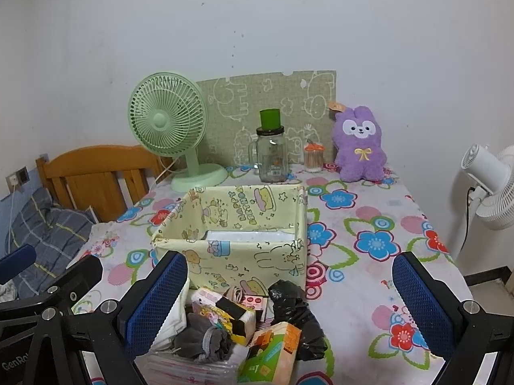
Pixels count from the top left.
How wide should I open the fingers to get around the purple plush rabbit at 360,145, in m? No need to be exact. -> roughly 0.12 meters
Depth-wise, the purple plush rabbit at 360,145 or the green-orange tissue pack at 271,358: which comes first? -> the green-orange tissue pack
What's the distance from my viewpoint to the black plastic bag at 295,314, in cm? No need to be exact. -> roughly 25 centimeters
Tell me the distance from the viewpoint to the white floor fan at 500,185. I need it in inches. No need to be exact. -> roughly 21 inches
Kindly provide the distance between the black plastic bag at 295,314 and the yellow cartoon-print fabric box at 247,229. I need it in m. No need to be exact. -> roughly 0.20 meters
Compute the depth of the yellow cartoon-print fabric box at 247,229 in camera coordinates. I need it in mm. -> roughly 427 millimeters
